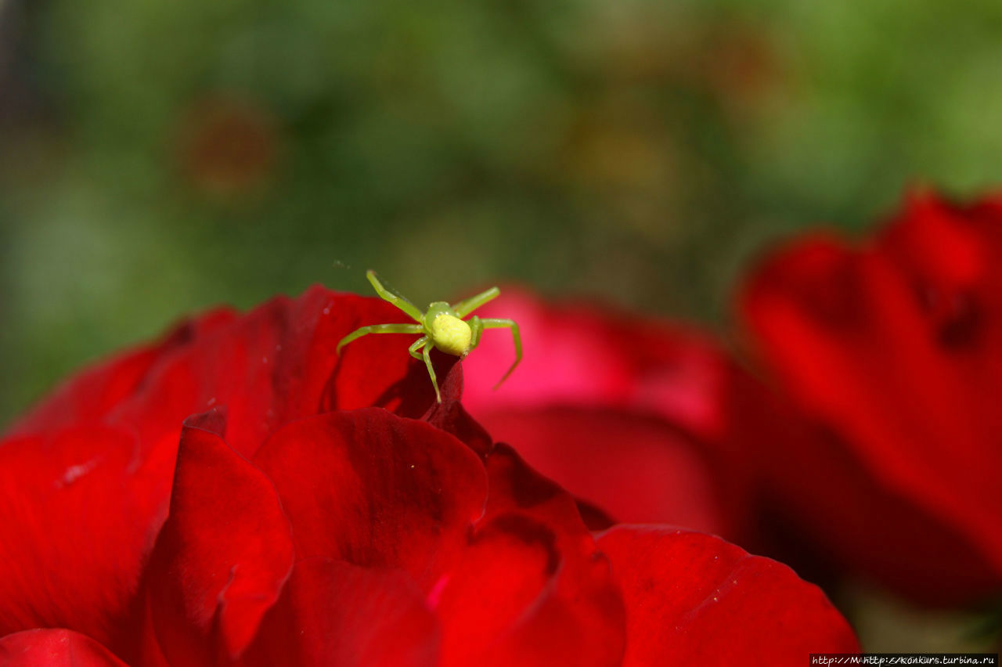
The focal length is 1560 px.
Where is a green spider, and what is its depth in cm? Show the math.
Location: (439, 326)
Edges: (344, 337), (521, 339)
Apparent size = sqrt((521 - 344)^2 + (339 - 337)^2) = 177 px
Actual size: about 1.4 cm
Depth = focal length * actual size / apparent size = 1560 * 1.4 / 177 = 12.3 cm
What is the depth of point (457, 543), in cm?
11.2
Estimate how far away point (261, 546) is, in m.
0.110
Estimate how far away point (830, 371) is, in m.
0.156
